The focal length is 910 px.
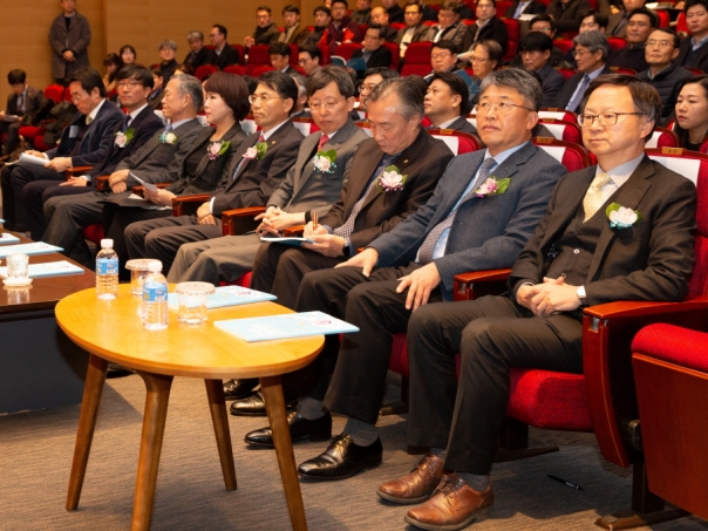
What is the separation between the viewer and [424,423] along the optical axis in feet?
8.24

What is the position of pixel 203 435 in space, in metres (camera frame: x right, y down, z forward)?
(-0.50, 0.56, 2.99)

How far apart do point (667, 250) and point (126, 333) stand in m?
1.40

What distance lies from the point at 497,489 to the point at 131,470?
3.55 ft

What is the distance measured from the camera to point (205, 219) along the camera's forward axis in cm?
421

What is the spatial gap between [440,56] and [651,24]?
1.68 metres

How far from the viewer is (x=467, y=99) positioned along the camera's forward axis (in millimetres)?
4498

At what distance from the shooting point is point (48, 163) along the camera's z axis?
5.80 m

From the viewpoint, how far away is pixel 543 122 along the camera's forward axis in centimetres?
434

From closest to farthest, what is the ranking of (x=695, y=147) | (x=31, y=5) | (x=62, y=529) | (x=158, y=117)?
(x=62, y=529) < (x=695, y=147) < (x=158, y=117) < (x=31, y=5)

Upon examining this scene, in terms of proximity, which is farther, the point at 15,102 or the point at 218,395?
the point at 15,102

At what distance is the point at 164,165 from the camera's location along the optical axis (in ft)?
16.7

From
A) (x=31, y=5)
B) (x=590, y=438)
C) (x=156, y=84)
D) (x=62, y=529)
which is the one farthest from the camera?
(x=31, y=5)

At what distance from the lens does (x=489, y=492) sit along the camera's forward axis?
2.42m

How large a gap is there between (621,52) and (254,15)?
277 inches

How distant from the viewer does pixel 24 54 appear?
461 inches

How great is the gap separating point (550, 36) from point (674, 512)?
18.6 feet

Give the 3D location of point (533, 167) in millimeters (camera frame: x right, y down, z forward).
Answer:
(575, -315, 2908)

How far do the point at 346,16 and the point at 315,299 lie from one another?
8.45 m

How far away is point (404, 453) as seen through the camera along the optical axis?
2.88 meters

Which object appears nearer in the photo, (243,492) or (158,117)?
(243,492)

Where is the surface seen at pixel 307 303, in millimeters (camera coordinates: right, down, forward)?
(-151, 123, 2968)
